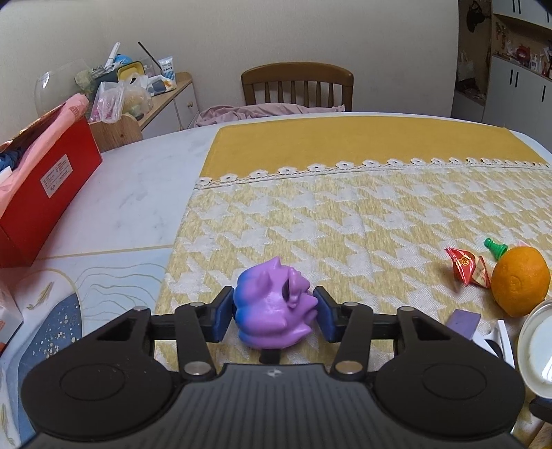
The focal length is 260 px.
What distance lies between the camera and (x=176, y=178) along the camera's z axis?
322 mm

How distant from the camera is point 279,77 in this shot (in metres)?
0.896

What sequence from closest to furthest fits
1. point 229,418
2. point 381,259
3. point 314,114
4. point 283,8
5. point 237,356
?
point 229,418
point 237,356
point 381,259
point 314,114
point 283,8

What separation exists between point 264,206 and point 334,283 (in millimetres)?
110

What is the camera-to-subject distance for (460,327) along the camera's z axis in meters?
0.126

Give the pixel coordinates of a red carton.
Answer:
(48, 179)

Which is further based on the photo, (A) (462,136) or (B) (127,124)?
(B) (127,124)

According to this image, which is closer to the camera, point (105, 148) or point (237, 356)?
point (237, 356)

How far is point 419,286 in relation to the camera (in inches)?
6.72

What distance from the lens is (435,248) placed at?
194 mm

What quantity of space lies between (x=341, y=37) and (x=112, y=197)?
1.033 metres

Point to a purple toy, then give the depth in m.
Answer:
[274,307], 0.120 m

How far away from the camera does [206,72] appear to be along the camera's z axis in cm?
89.3

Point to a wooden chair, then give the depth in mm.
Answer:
[296, 72], 863 mm

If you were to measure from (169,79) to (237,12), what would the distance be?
0.388 metres

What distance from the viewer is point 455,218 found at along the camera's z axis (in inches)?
8.50

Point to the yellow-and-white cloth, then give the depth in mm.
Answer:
[345, 221], 229 mm

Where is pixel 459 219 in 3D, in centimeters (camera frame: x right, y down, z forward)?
(19.0, -1.1, 21.5)

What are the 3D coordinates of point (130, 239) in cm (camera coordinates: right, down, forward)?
(-15.4, 1.0, 24.7)

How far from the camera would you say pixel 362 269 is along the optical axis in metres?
0.189

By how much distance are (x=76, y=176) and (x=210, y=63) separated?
78.7 cm
